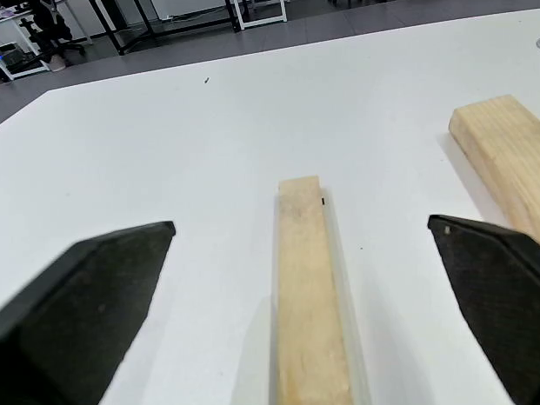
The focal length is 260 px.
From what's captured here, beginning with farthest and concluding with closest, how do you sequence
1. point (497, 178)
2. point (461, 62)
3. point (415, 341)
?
point (461, 62) > point (497, 178) > point (415, 341)

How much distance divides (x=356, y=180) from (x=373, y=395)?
132mm

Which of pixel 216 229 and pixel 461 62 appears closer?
pixel 216 229

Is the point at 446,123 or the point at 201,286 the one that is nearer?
the point at 201,286

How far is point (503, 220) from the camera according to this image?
5.57 inches

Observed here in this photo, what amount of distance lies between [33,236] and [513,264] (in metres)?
0.298

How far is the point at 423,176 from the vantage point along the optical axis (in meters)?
0.179

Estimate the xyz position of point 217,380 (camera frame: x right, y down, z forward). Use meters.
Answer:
(-0.023, 0.078, 0.114)

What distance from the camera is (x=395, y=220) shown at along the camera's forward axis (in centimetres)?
15.7

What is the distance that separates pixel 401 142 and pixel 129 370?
0.231 metres

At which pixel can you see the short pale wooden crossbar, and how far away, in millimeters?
(310,297), 117 millimeters

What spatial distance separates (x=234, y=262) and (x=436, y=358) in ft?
0.361

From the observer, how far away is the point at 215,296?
145 millimetres

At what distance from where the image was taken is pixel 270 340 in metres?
0.121

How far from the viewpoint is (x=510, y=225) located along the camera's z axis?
13.6 cm

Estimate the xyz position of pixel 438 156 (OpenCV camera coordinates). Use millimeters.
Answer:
(125, -35, 190)

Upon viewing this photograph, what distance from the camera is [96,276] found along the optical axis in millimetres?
61

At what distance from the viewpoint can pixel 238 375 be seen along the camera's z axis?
0.113 m
